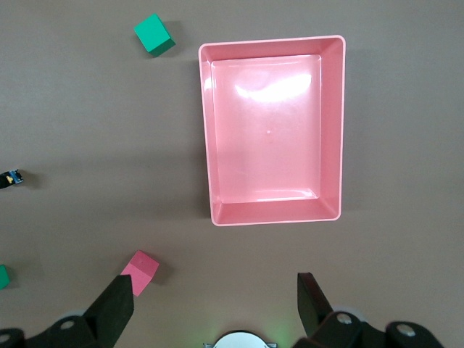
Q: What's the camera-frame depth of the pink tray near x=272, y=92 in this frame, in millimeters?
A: 564 millimeters
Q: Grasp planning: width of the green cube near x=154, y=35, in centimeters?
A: 5.0 centimeters
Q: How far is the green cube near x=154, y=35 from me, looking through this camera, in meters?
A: 0.500 meters
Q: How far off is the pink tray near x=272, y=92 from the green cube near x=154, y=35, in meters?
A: 0.245 meters
